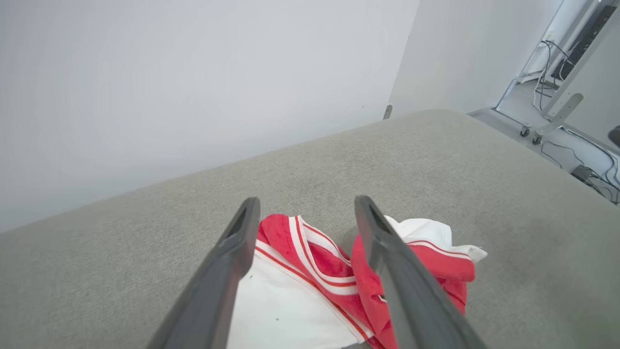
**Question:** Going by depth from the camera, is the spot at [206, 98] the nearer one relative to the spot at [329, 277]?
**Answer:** no

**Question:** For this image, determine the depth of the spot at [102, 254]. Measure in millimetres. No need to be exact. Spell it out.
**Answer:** two hundred seventy-six millimetres

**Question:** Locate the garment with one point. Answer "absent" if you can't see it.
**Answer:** [310, 286]

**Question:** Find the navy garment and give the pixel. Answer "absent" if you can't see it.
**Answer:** absent

